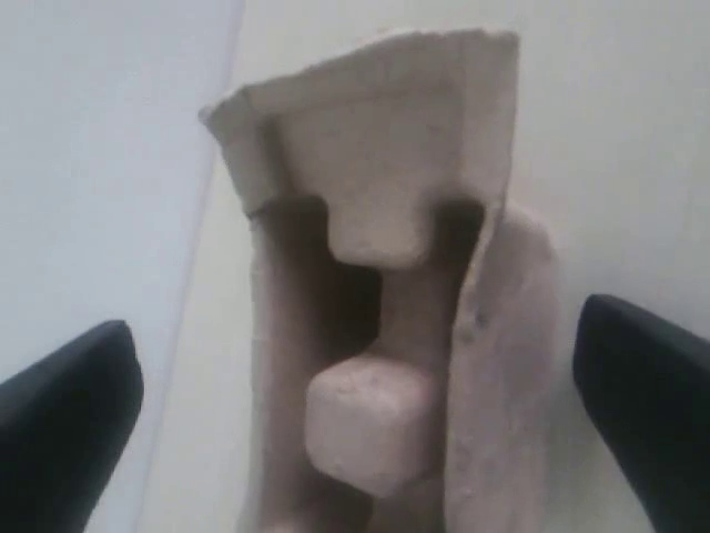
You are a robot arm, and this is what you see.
Seen from the camera, the point at x=707, y=94 lies at a depth of 110 mm.
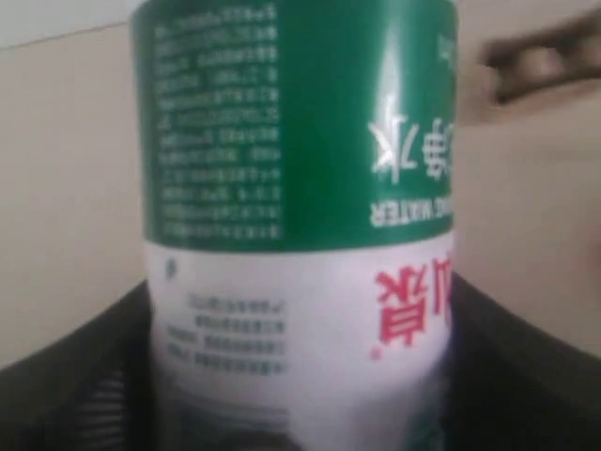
Seen from the camera, the point at x=588, y=130 lies at a depth of 394 mm.
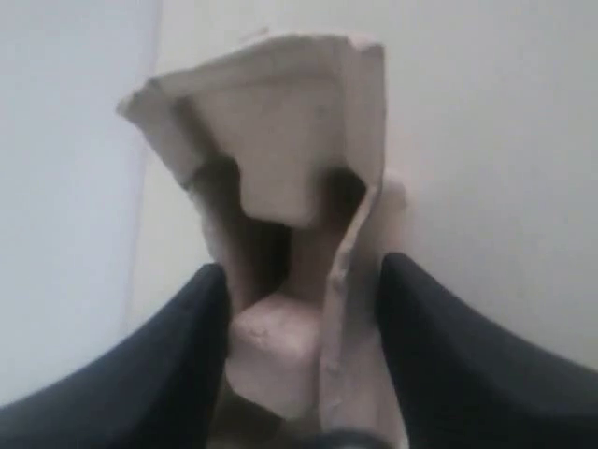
Seen from the camera, the point at x=468, y=179 lies at a depth of 124 mm.
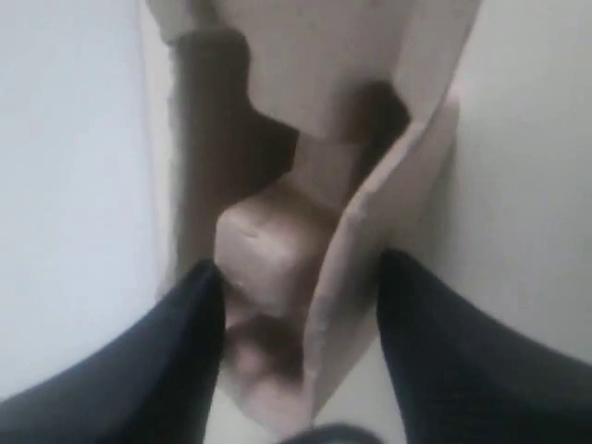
Seen from the camera, the point at x=508, y=269 lies at a depth of 112 mm.
